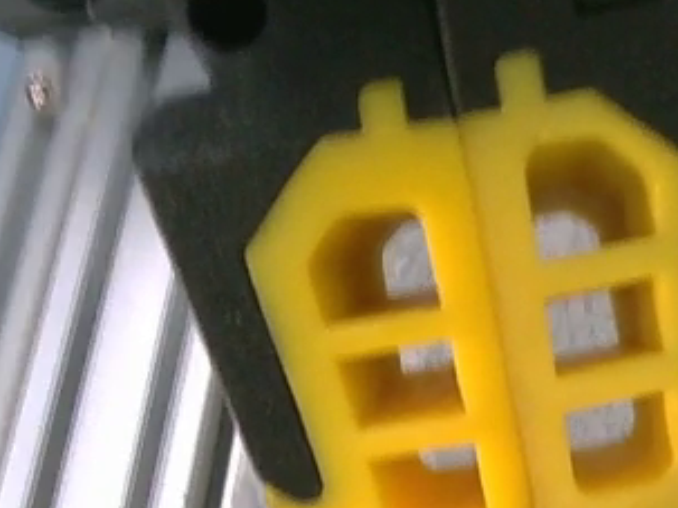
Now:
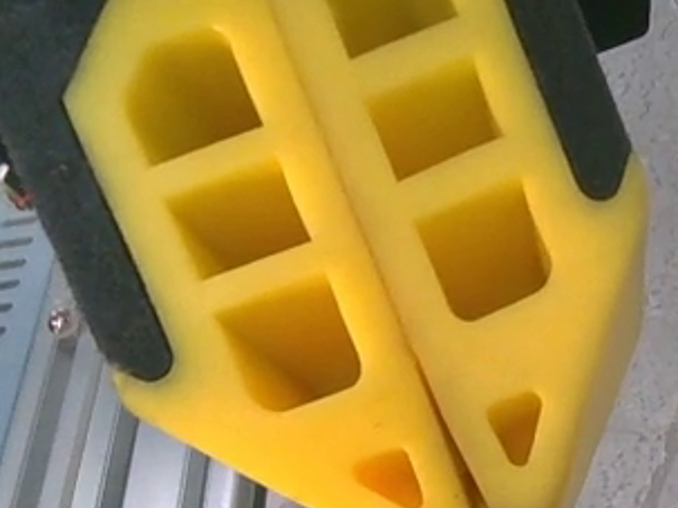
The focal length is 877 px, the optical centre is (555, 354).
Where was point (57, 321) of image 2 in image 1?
[35, 88]
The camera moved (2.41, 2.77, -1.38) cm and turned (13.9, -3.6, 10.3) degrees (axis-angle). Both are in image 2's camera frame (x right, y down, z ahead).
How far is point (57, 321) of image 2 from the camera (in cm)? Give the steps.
Match in image 1: (35, 88)
Lens distortion: small
Corrected for the turn = (35, 88) rotated by (-13.9, 3.6, -10.3) degrees = (103, 398)
Parallax in y = 398 - 321 = 77 px
Pixels from centre = 398 - 354 = 44 px
Depth = (focal length · move down - pixels from centre · move ahead) / parallax = (877 · 2.77 - 44 · (-1.38)) / 77 = (2429.29 - (-60.72)) / 77 = 2490.01 / 77 = 32.3 cm
